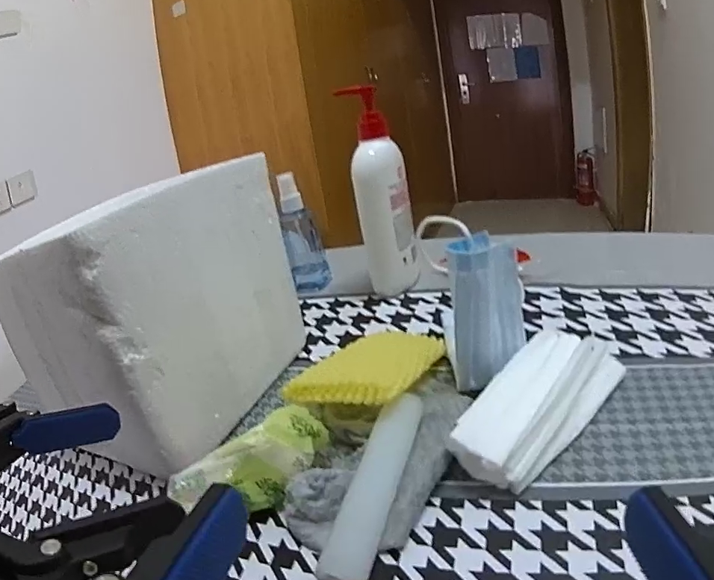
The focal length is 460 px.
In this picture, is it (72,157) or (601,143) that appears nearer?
(72,157)

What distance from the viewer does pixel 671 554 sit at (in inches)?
2.50

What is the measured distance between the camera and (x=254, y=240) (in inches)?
12.51

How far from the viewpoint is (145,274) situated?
0.233m

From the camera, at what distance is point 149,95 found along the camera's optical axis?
149.0 cm

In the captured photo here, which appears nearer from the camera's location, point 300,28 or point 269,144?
point 300,28

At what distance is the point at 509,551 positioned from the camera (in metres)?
0.163

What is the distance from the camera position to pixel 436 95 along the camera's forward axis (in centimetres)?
334.0

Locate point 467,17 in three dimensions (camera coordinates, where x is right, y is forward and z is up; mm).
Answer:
(785, 3223, 2284)

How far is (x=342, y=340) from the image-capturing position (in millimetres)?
375

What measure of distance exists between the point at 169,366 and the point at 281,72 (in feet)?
4.605

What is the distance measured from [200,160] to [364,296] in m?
1.439

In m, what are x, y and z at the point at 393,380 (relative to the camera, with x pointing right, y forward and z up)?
(0.019, 0.246, -0.049)

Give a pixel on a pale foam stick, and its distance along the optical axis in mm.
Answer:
(375, 483), 199 mm

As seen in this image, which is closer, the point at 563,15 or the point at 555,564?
the point at 555,564

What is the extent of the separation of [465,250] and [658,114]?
1.873 m

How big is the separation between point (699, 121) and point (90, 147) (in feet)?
6.380

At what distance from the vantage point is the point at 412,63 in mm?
2703
